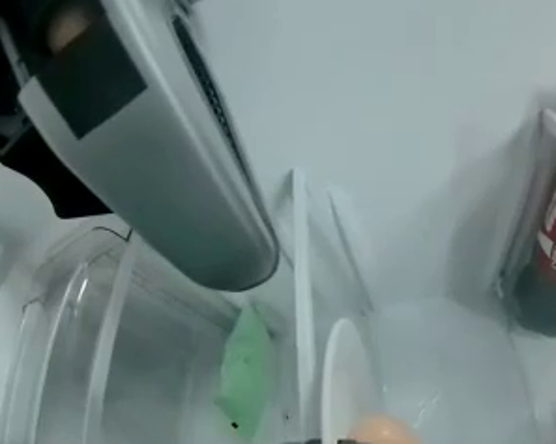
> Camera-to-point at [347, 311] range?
380 mm
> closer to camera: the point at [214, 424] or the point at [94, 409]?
the point at [94, 409]
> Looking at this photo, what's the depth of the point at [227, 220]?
73 mm
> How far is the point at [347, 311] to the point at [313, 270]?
112 mm
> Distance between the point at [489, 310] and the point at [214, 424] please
437 mm
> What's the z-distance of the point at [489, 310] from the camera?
313 mm
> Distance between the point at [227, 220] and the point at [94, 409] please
201 mm
